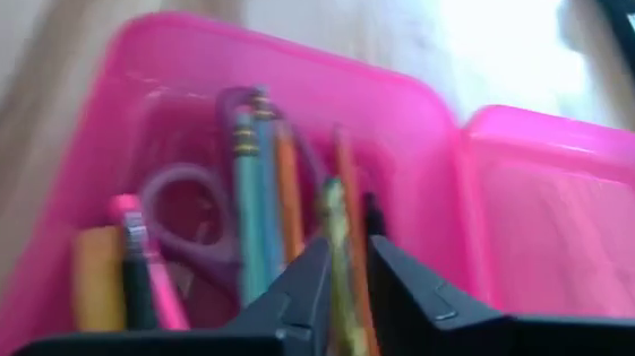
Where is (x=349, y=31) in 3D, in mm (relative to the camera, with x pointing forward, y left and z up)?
(225, -19, 89)

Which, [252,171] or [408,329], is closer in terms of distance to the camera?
[408,329]

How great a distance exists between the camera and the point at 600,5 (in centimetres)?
35.9

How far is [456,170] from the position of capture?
193 millimetres

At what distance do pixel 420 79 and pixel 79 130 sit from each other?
0.183 meters

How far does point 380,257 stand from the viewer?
0.287 feet

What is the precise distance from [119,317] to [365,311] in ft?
0.264

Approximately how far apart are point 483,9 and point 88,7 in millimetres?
268

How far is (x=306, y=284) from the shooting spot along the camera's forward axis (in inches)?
2.88

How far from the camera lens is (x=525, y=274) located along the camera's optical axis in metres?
0.184

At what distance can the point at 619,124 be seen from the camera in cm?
27.7

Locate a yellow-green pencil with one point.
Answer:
(337, 255)

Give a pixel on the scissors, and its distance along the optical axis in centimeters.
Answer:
(187, 215), 14.3 centimeters

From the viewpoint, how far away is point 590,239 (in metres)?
0.210

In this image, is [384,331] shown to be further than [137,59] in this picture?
No

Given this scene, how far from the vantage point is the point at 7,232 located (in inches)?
4.76

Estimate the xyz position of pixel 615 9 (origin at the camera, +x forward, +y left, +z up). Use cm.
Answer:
(34.6, -27.5, 15.6)

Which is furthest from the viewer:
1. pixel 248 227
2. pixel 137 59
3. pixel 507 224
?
pixel 507 224

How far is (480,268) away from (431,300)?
0.126 metres
